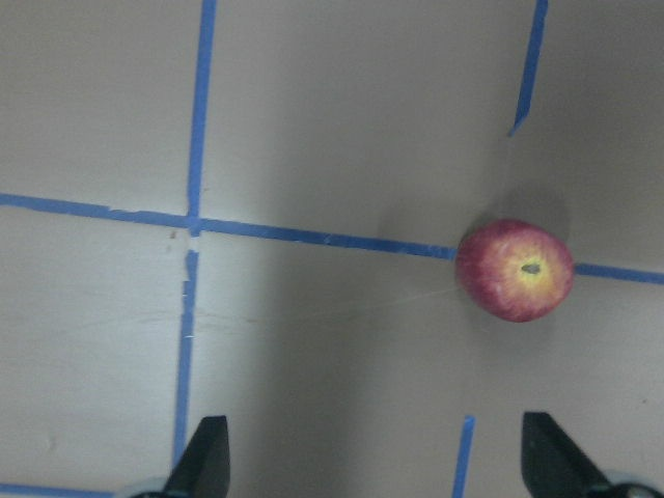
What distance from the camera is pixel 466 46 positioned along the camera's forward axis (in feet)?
1.189

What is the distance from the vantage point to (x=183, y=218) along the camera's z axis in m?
0.370

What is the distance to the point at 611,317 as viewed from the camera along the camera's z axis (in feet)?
1.321

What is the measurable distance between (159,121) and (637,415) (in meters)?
0.465

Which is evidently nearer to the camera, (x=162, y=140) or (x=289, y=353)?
(x=162, y=140)

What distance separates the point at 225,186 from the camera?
0.368 meters

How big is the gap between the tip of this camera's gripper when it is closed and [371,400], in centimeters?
25.1

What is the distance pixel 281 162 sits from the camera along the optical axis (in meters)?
0.368

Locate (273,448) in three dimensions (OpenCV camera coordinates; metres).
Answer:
(-0.051, 0.166, 0.403)

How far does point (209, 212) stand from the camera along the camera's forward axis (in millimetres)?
371

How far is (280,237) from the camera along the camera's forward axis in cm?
37.6

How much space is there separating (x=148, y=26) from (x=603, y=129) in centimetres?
35.4

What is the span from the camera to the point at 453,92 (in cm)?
36.7

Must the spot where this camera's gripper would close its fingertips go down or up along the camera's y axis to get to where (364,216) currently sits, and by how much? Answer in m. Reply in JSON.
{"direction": "up", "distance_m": 0.085}

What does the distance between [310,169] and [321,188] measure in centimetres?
1.6

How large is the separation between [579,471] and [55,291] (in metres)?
0.379

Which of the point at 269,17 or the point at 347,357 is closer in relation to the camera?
the point at 269,17

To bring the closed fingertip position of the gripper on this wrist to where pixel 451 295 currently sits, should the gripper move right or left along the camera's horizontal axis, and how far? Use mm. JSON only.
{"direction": "right", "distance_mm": 83}

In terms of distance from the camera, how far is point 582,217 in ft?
1.274

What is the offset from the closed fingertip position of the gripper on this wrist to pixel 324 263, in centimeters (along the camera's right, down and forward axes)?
(-2.1, -4.8, 22.1)

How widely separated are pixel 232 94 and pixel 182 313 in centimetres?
17.4

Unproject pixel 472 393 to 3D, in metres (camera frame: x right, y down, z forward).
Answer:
(0.116, 0.120, 0.406)

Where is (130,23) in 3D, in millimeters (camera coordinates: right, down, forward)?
(-148, -165, 347)

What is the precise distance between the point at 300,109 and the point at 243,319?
0.169 metres

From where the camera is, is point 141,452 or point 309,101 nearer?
point 309,101
